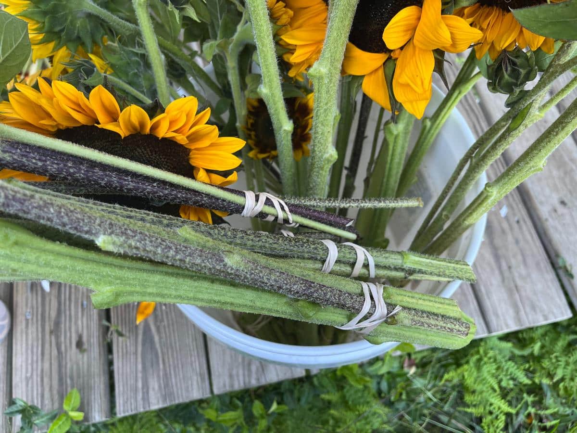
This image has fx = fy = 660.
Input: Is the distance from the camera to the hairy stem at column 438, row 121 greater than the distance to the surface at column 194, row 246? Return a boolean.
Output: true
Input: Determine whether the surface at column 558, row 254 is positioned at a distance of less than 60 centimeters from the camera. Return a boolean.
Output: false
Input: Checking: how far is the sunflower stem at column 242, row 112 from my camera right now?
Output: about 56 centimeters
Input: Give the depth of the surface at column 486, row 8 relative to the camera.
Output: about 45 centimeters
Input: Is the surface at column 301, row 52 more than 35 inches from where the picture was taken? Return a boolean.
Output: false
